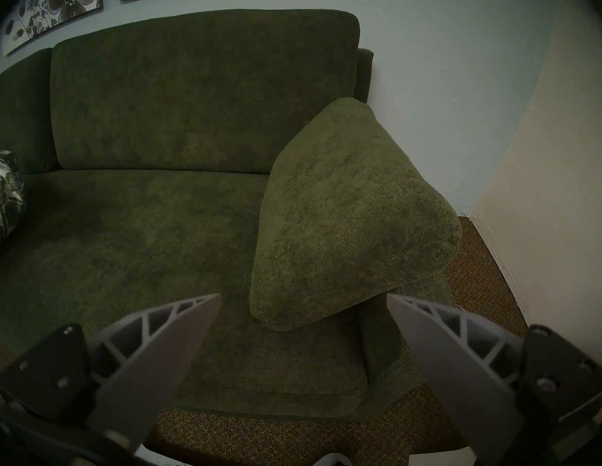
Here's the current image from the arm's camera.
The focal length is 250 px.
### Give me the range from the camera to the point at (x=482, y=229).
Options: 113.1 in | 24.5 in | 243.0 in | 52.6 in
52.6 in

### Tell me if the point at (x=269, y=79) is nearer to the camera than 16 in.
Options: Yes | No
No

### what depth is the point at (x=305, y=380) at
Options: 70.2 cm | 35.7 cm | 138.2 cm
35.7 cm

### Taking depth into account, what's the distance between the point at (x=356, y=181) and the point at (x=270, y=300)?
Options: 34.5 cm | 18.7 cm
18.7 cm

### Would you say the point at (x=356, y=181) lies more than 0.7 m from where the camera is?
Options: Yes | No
No

